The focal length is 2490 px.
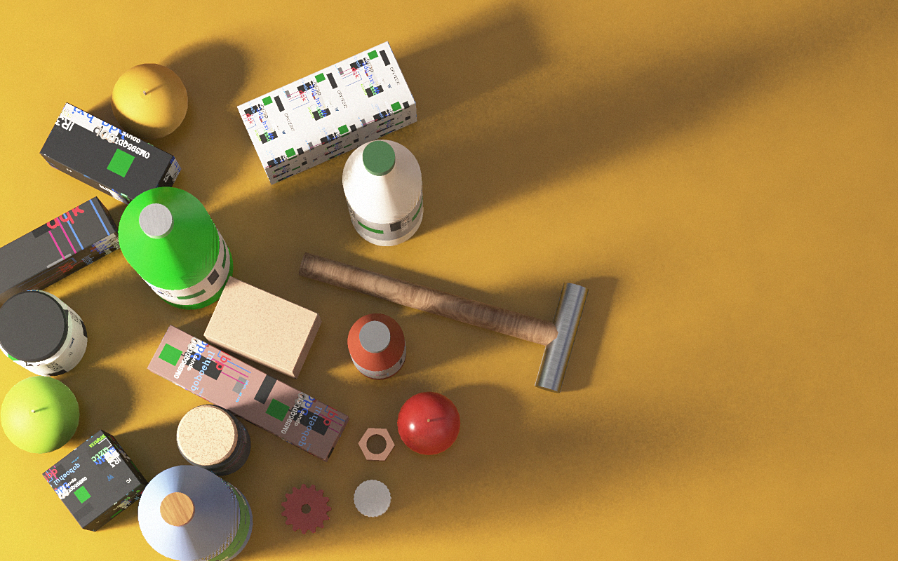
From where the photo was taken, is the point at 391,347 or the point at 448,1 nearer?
the point at 391,347

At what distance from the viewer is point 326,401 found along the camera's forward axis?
2548 mm

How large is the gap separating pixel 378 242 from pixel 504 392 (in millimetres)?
201

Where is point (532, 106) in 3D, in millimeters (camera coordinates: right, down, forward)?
(87, -181, 2589)

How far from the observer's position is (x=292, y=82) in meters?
2.496

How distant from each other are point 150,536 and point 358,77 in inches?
20.43

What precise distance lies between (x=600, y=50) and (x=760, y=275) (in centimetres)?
28.8

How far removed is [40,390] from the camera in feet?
8.142

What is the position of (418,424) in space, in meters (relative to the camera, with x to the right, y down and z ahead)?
(-0.030, 0.144, 2.487)

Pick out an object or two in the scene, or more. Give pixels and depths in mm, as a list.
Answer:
- bottle (194, 515): 2241 mm
- nut (370, 434): 2526 mm

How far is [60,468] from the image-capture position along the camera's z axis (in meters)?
2.448

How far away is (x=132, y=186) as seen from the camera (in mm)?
2500

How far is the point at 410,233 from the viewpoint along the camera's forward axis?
8.352 feet

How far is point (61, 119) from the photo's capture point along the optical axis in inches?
98.79

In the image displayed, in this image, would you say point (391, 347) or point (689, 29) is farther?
point (689, 29)

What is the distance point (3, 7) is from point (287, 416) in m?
0.528

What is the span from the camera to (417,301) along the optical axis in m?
2.538
